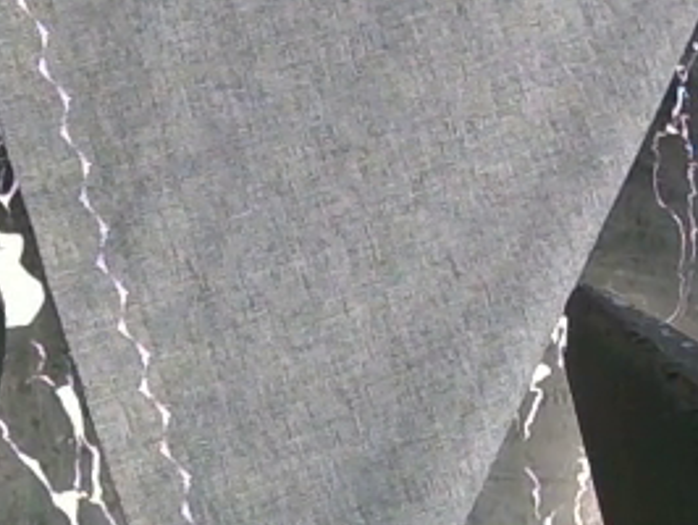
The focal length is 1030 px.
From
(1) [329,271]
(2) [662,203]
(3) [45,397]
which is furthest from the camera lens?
(2) [662,203]

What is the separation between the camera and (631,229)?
0.390m

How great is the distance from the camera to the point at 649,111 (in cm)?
38.8

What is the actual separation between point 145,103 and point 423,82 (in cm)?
9.9

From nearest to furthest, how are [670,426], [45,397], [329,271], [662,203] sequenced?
[670,426], [45,397], [329,271], [662,203]

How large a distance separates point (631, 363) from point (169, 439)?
0.245 m

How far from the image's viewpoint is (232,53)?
1.128ft

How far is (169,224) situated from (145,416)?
6.4 centimetres

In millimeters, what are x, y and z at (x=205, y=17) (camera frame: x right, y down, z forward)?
(-49, -83, 341)

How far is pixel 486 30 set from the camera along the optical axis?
1.210 ft

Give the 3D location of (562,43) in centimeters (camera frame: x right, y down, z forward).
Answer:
(7.9, -8.1, 37.6)

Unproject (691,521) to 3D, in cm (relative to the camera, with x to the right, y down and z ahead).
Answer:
(3.4, 2.5, 10.5)

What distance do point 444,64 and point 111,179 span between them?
0.125m

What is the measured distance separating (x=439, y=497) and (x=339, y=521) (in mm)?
37

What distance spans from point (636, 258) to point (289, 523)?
16.1 cm

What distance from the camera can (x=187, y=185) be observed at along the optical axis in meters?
0.342

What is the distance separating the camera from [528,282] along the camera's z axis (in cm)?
37.8

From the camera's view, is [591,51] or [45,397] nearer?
[45,397]

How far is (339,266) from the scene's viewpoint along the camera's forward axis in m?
0.359

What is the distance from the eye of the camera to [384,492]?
1.198 ft

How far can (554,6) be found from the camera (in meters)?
0.375

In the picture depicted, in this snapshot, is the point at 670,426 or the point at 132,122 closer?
the point at 670,426
